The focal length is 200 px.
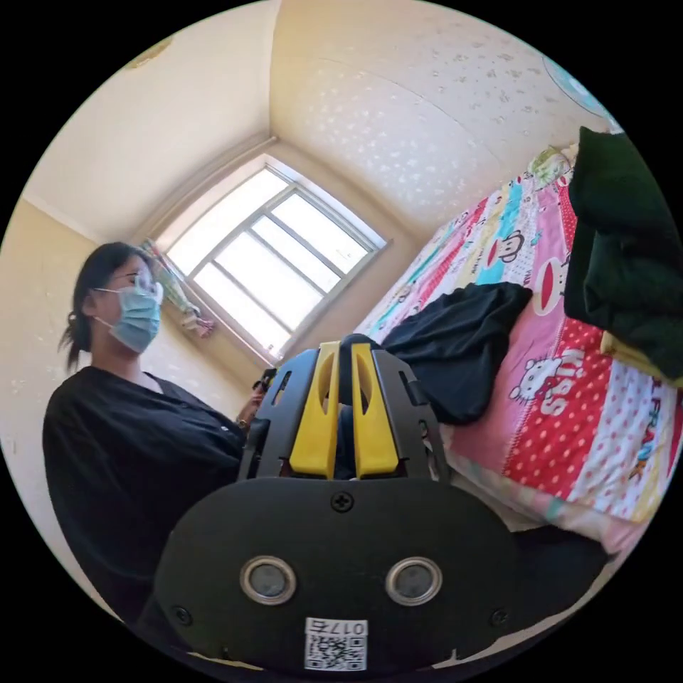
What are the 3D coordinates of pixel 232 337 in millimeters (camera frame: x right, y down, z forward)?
(-1087, -120, 1820)

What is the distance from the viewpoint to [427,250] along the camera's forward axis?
139.4cm

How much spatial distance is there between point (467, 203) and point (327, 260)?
1.558 m

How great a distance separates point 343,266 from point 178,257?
2080mm

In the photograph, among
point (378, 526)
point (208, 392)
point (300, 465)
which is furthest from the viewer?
point (208, 392)

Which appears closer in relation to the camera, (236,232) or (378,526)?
(378,526)

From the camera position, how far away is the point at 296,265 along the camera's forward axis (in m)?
2.114

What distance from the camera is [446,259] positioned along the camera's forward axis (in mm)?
929

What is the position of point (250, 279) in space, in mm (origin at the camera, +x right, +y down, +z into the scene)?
(-1018, -786, 2019)

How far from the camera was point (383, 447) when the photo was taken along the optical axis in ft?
0.212

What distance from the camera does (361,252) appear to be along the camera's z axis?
87.98 inches

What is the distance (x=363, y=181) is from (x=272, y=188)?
118.8 centimetres

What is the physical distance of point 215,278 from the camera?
6.306 feet

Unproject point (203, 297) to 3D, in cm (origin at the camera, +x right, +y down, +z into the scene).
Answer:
(-151.1, -57.7, 184.9)

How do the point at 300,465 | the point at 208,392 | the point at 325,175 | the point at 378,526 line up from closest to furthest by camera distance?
the point at 378,526 → the point at 300,465 → the point at 208,392 → the point at 325,175

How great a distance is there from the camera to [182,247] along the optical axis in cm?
182.4

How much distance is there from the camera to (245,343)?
1874 mm

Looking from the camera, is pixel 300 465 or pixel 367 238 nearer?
pixel 300 465

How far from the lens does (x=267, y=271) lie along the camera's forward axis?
2056 mm

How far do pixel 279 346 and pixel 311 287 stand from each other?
740 millimetres

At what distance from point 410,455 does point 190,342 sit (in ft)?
6.948

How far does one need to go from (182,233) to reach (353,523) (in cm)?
306.1

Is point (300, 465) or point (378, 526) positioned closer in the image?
point (378, 526)
